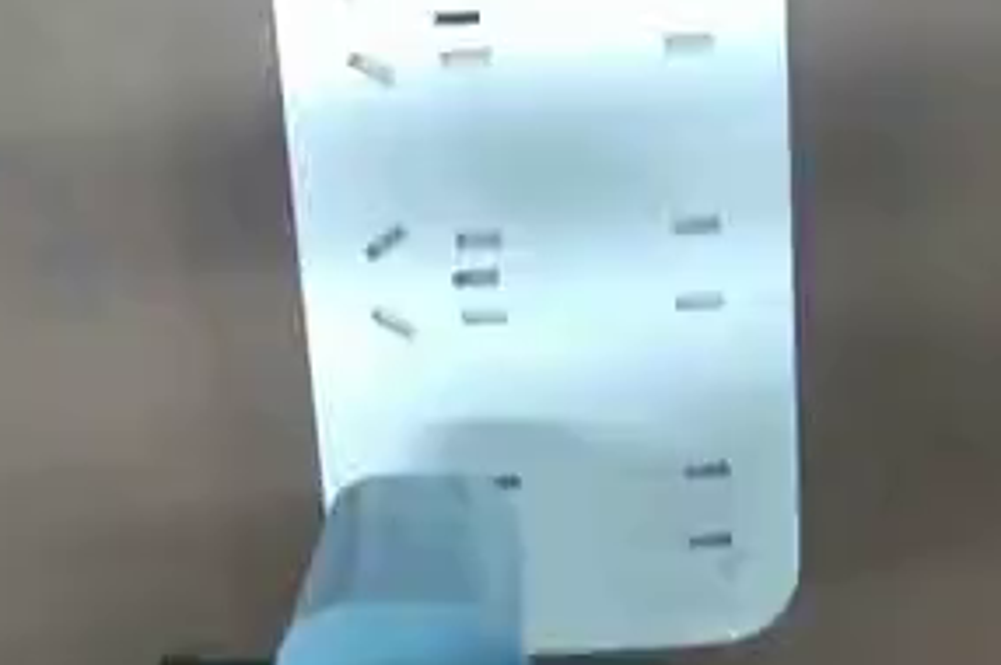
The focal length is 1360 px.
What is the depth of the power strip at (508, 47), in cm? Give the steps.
Real size ≈ 8.3 cm
Edges: (279, 55), (783, 39)
Size in the image = √((783 - 279)² + (55 - 39)²) = 504 px
Depth = focal length · real size / size in the image = 1360 · 8.3 / 504 = 22.4 cm
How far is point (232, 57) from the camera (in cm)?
23.6
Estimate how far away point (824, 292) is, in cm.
24.3
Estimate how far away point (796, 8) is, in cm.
23.2
